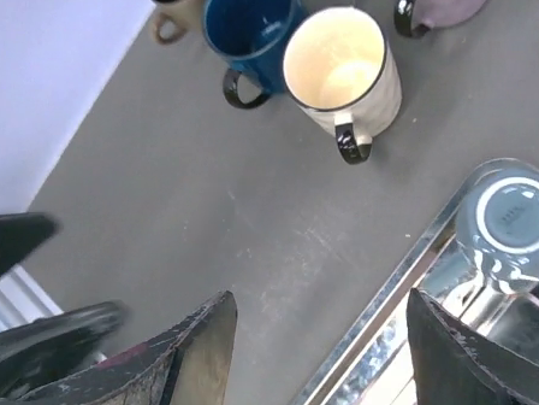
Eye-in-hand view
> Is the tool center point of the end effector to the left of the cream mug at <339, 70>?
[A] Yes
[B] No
A
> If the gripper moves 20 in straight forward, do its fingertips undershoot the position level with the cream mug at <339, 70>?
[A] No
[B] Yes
A
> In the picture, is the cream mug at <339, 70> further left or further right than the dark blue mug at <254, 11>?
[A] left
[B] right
B
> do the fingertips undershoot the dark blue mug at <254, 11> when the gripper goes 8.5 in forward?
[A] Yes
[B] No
A
